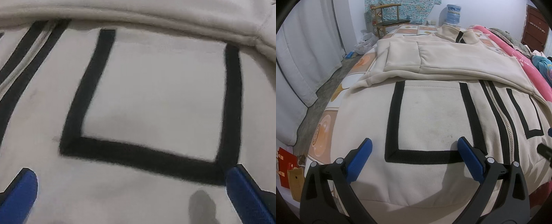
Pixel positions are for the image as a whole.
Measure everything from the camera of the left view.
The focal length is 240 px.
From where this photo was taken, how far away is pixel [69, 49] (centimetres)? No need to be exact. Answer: 19 cm
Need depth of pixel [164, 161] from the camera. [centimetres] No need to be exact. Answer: 14 cm
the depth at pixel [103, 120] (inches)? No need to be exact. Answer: 6 in
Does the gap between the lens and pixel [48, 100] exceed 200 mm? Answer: no
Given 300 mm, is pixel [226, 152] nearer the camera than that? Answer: yes
